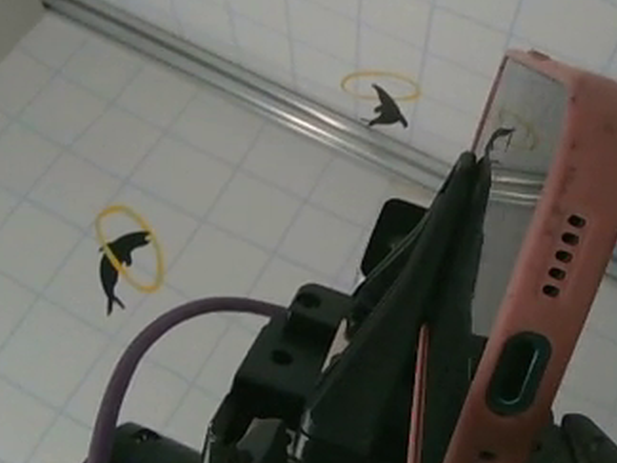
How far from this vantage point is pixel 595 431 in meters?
0.084

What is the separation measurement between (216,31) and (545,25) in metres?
0.419

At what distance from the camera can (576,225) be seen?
0.286ft

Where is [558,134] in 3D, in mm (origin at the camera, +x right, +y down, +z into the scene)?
(31, -12, 88)

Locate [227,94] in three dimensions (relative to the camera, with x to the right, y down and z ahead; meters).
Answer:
(-0.095, -0.166, 0.910)

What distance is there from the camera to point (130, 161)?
896 mm

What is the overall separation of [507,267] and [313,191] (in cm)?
77.2

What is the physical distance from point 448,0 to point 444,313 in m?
0.492

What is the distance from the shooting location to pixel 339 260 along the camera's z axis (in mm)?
841

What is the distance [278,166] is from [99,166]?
205 millimetres

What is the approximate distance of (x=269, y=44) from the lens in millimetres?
830

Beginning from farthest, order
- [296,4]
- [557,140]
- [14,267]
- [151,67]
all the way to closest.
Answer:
[151,67]
[14,267]
[296,4]
[557,140]

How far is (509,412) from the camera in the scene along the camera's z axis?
0.093 meters

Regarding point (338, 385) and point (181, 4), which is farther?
point (181, 4)

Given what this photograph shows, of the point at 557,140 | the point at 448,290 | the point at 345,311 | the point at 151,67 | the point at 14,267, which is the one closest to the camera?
the point at 557,140

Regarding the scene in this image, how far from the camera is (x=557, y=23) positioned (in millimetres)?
571

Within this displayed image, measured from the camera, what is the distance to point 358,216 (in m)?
0.859

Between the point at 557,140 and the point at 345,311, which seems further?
the point at 345,311

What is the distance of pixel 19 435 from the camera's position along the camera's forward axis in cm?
78.8

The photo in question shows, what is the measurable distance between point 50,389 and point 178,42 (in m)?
0.420

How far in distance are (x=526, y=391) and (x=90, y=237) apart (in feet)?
2.676

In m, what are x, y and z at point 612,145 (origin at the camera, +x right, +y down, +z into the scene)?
(0.036, -0.010, 0.084)

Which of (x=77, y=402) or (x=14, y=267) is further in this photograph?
(x=14, y=267)
